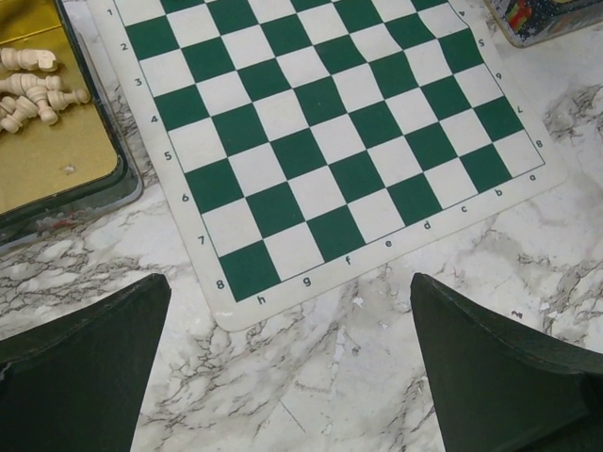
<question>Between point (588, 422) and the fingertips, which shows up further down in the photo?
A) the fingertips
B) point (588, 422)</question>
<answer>B)</answer>
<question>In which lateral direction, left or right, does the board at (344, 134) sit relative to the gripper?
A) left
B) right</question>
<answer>B)</answer>
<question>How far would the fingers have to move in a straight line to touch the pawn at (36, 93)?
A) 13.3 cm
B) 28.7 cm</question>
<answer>B)</answer>
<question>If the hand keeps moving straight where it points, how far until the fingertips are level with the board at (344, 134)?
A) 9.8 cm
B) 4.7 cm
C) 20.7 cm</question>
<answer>C)</answer>
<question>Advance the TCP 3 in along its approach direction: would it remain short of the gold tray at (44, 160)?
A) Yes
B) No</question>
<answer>A)</answer>
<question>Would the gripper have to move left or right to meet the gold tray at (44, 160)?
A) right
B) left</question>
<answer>B)</answer>
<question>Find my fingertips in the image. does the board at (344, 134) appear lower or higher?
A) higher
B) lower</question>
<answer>A)</answer>
